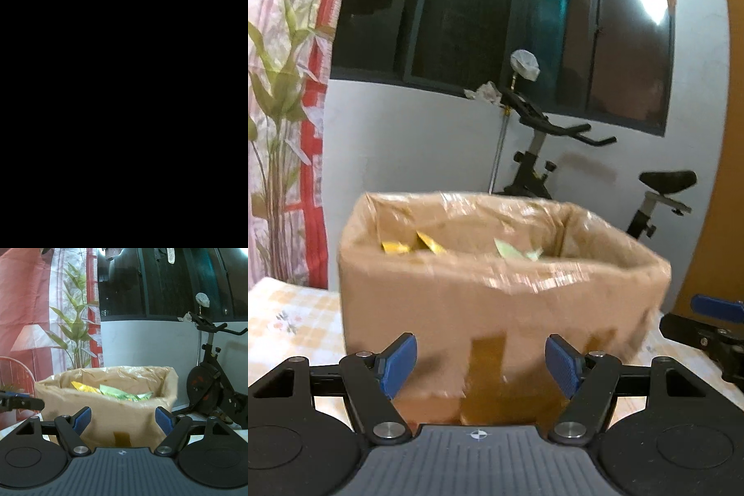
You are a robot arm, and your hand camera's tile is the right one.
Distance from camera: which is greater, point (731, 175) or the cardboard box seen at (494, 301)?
Point (731, 175).
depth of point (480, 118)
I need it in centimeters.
156.6 cm.
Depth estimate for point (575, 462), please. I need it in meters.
0.048 m.
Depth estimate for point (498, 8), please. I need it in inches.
59.3 in.
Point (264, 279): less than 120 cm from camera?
Yes.
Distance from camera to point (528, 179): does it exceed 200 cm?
No.
